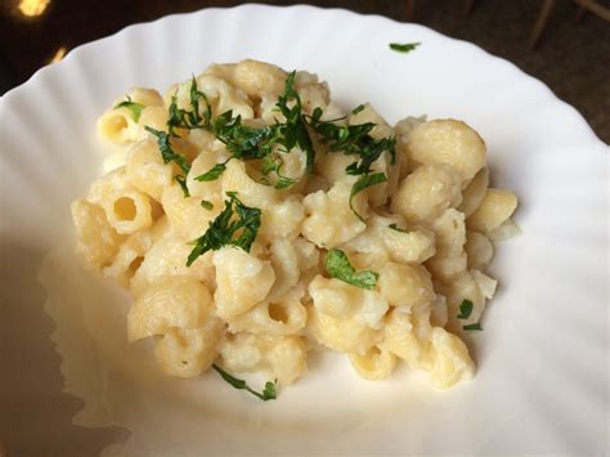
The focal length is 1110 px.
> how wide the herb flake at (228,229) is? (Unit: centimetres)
1.6 centimeters
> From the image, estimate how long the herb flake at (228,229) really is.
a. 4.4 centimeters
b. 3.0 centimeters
b
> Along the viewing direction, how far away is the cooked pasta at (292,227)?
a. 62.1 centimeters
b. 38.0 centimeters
b
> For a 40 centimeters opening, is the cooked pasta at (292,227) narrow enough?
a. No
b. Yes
b
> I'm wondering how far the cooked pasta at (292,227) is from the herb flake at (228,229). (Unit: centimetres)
2.2 centimeters
